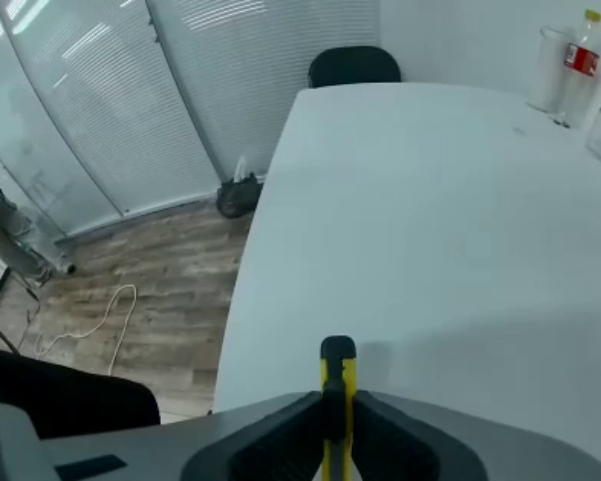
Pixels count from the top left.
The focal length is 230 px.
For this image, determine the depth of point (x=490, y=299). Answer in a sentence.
The camera's distance to point (x=490, y=299) comes out to 13.6cm.
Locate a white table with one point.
(x=467, y=244)
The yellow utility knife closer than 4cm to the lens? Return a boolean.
False
